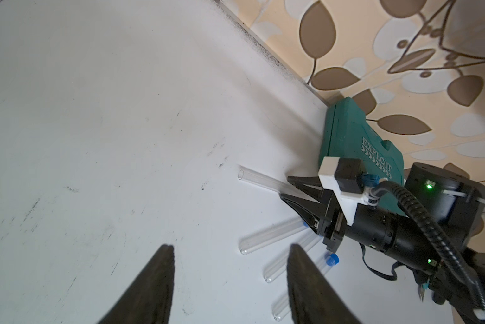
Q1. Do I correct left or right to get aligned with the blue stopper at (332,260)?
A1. To line up with the blue stopper at (332,260), the gripper must shift right.

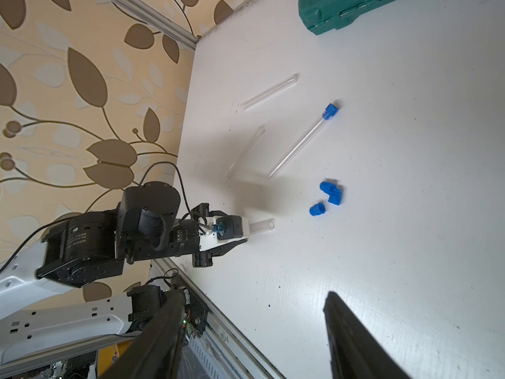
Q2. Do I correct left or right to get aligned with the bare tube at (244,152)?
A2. To line up with the bare tube at (244,152), the gripper must shift left.

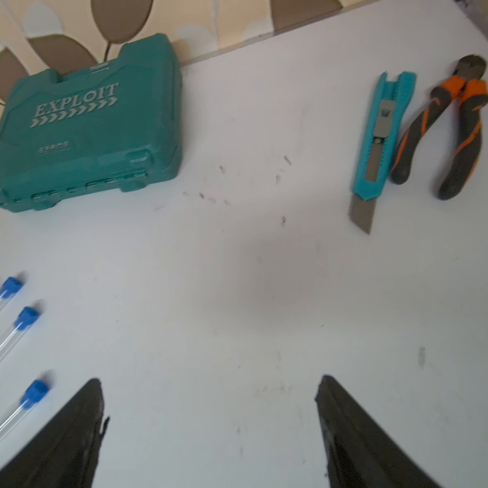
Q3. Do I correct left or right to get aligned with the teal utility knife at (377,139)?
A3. To line up with the teal utility knife at (377,139), the gripper must shift right.

